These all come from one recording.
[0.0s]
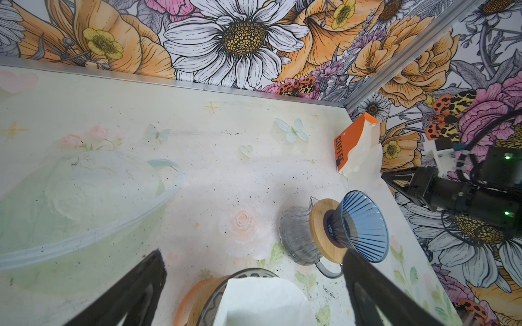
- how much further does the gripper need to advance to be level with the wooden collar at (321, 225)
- The axial distance from the jaws to the wooden collar at (321, 225) is 16.4cm.
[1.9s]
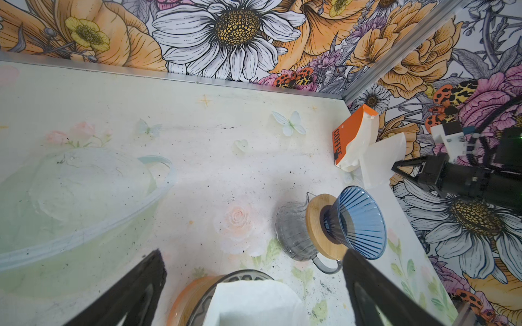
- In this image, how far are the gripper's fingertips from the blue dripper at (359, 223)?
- The blue dripper at (359, 223) lies roughly 28.2cm from the fingertips.
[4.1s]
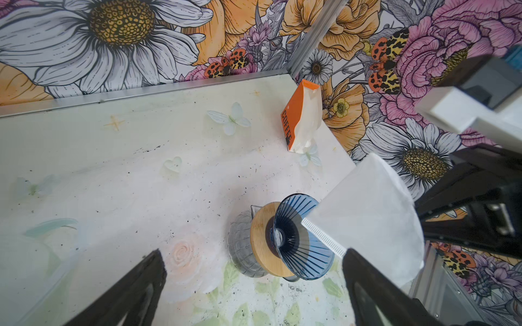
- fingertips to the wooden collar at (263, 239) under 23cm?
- yes
